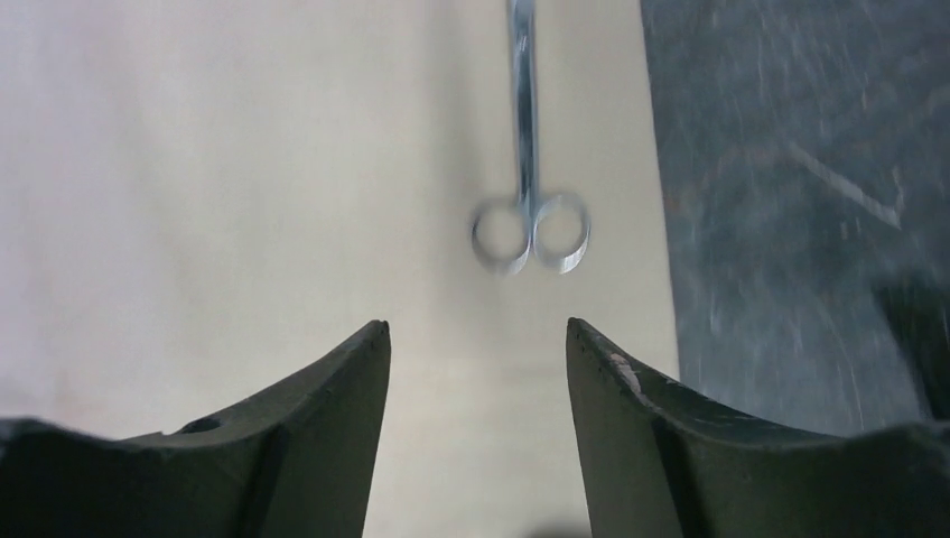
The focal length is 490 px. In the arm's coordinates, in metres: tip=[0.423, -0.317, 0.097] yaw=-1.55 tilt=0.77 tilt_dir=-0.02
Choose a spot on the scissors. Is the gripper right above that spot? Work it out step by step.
Scissors: pixel (532, 206)
Where the gripper would land: (470, 290)
Error right in the picture ~ 0.029 m
Error up in the picture ~ 0.038 m
Picture right, in the arm's axes = (cos(yaw), sin(yaw)) = (cos(-1.55), sin(-1.55)) = (0.021, -1.000)
Picture up, in the arm's axes = (-sin(yaw), cos(yaw)) = (1.000, 0.021)
Move = error right * picture right + error up * picture up = 0.029 * (0.021, -1.000) + 0.038 * (1.000, 0.021) = (0.039, -0.028) m
Target = tip + move = (0.423, -0.317) + (0.039, -0.028) = (0.462, -0.345) m
Distance to move = sqrt(0.039**2 + (-0.028)**2) = 0.048 m
Lined up (within 0.02 m)? 0.048 >= 0.02, so no
